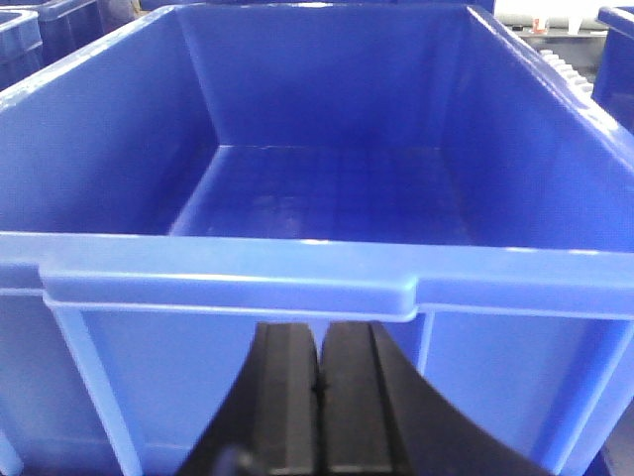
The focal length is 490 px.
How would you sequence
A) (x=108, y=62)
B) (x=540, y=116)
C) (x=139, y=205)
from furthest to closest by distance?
(x=139, y=205), (x=108, y=62), (x=540, y=116)

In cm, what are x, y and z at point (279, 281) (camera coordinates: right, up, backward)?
(-1.2, -1.9, -15.4)

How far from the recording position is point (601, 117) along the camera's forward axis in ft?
0.860

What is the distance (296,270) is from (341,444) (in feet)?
0.286

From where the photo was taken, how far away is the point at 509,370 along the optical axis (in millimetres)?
196

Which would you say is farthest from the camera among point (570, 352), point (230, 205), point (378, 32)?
point (378, 32)

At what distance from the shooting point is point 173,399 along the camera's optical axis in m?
0.217

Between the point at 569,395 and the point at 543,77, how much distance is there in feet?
0.676

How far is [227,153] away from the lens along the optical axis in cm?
62.0

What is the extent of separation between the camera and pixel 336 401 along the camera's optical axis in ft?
0.267

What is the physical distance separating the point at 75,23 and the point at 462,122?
48.9 centimetres

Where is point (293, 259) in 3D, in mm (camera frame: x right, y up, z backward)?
(-8, -12, -160)

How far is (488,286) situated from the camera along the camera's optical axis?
15.6 cm

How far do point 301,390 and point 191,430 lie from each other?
173 millimetres

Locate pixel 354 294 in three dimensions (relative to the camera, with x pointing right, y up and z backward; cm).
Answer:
(1.2, -2.3, -15.5)

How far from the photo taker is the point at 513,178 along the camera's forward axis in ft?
1.183

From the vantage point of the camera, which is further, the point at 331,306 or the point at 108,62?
the point at 108,62

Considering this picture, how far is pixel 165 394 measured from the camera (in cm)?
21.5

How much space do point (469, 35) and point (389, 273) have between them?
43.8cm

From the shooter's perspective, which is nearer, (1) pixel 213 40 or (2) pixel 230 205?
(2) pixel 230 205

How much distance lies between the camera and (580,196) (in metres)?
0.262

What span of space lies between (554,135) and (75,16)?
588mm

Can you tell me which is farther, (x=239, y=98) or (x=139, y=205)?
(x=239, y=98)
